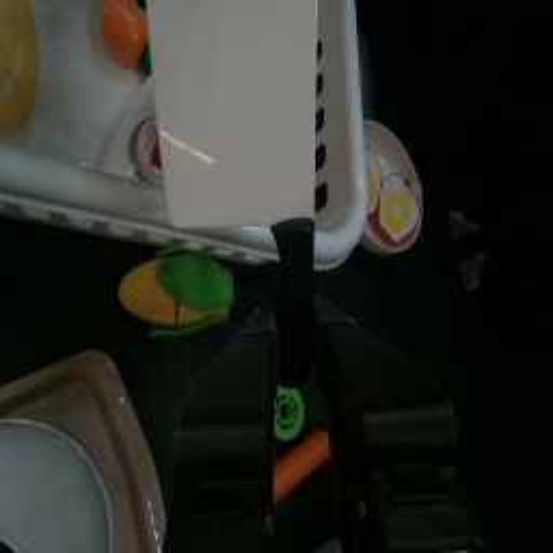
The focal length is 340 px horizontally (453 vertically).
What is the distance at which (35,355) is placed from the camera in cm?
23.2

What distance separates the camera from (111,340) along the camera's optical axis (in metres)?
0.255

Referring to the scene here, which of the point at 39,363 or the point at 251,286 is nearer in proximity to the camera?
the point at 39,363

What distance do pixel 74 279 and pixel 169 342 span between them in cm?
7.8

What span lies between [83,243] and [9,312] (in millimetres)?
58

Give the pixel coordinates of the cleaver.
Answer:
[238,109]

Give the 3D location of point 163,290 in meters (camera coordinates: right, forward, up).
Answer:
(-0.086, 0.252, -0.009)

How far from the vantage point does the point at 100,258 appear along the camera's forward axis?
264mm

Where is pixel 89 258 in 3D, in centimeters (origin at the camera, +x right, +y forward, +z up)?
(-14.6, 26.0, 1.0)

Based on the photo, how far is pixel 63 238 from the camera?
0.833 ft

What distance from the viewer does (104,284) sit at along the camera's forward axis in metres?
0.261

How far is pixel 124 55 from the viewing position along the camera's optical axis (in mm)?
283

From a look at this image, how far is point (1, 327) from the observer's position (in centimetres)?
22.6

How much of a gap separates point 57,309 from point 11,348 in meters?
0.032

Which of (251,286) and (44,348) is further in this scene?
(251,286)

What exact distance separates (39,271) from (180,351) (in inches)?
4.33

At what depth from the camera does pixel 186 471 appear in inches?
2.39
